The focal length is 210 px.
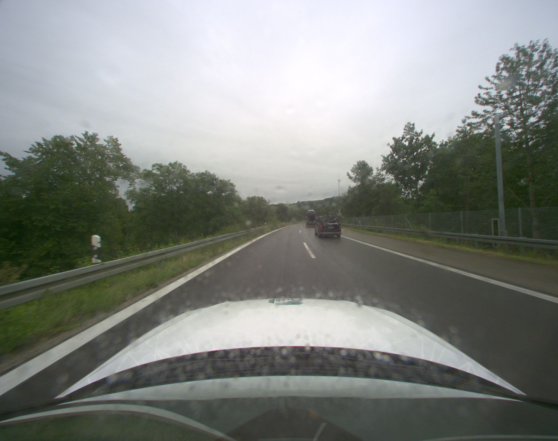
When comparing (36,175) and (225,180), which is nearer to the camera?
(36,175)

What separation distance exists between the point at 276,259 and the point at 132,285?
457 cm

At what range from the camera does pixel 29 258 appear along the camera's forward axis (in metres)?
12.9

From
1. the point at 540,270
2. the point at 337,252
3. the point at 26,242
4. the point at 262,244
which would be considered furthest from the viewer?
the point at 26,242

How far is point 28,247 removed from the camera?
13.4m

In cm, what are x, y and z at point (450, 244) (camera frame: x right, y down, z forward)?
(918, 137, 1142)

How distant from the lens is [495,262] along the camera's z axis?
23.6 ft

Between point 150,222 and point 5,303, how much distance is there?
110ft

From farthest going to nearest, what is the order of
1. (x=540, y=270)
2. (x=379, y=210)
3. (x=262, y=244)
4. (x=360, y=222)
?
(x=379, y=210)
(x=360, y=222)
(x=262, y=244)
(x=540, y=270)

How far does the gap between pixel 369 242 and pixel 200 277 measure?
11082 mm

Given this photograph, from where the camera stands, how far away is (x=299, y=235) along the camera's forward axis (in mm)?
20704

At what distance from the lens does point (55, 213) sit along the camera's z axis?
13.5m

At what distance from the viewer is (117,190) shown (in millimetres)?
18025

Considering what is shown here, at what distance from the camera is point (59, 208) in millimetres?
13777

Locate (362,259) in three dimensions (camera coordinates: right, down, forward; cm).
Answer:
(298, 148, 779)

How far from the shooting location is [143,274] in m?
5.36

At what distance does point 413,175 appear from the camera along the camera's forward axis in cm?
2192

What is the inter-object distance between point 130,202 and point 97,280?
103 feet

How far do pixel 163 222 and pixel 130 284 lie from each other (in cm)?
3310

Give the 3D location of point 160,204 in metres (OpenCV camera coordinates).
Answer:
(-19.67, -2.41, 33.49)

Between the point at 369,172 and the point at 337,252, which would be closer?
the point at 337,252

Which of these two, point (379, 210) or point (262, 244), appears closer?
point (262, 244)

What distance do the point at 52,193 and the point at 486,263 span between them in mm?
24149
